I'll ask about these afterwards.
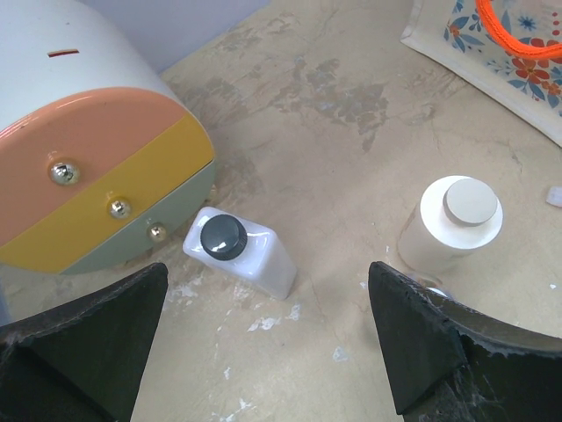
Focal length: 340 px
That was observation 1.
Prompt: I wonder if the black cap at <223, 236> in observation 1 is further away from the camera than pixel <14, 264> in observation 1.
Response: No.

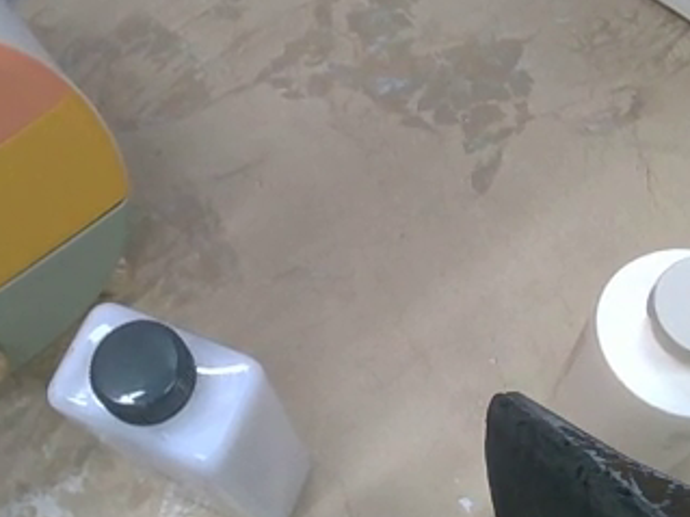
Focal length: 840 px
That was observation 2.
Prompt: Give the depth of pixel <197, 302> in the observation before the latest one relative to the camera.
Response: 17 inches.

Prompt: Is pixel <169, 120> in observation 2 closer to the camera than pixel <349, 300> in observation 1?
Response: No.

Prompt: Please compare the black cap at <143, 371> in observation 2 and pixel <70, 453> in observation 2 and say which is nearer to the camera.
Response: The black cap at <143, 371> in observation 2.

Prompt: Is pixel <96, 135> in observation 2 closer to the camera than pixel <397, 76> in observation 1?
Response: Yes.

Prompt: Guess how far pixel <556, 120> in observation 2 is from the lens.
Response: 21 inches.

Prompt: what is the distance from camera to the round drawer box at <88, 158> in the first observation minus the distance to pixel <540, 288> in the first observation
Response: -4 inches.

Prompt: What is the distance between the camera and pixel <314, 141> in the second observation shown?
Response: 21 inches.

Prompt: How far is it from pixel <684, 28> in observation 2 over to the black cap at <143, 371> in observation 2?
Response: 17 inches.

